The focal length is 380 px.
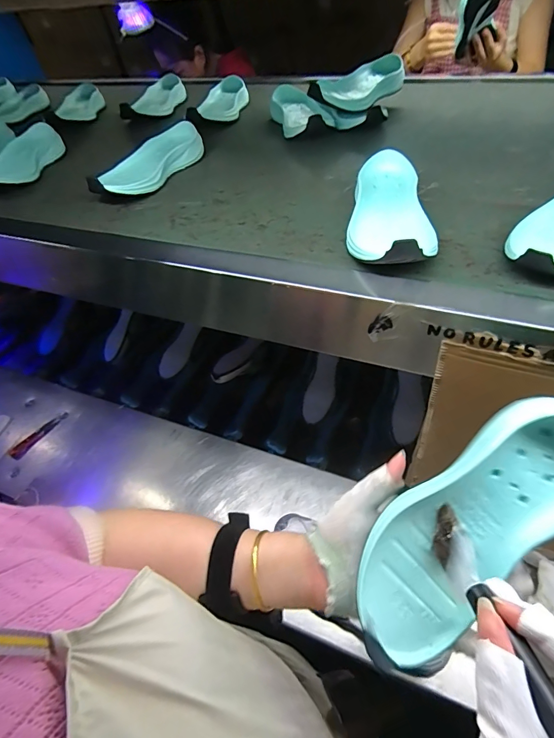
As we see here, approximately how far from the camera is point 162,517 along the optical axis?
13.75 inches

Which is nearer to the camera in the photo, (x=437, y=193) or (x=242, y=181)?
(x=437, y=193)

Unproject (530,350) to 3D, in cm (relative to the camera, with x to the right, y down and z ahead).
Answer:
(22.3, -1.7, 31.6)

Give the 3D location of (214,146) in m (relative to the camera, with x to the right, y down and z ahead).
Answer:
(-0.111, -0.403, 0.683)

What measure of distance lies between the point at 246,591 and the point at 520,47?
4.571ft

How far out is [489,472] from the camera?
269mm

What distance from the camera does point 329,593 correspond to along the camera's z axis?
29.0 centimetres

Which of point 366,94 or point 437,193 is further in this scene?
point 366,94

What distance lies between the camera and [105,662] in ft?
0.625

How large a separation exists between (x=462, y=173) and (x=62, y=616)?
601 mm

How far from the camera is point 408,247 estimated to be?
334mm

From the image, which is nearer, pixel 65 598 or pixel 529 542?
pixel 65 598

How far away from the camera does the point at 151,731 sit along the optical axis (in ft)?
0.591

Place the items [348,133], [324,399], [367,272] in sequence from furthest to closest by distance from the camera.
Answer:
[324,399] → [348,133] → [367,272]

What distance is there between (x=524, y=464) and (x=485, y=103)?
27.78 inches

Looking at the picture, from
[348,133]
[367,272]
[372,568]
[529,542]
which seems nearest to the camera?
[529,542]

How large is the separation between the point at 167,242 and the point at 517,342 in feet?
1.297

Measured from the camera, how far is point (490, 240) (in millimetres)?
387

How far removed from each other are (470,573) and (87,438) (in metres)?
0.757

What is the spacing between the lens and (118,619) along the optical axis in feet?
0.679

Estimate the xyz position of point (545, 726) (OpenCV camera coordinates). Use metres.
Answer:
(0.131, 0.173, 0.182)

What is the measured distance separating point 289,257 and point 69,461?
2.069 ft

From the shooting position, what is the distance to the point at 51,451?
80.2 cm
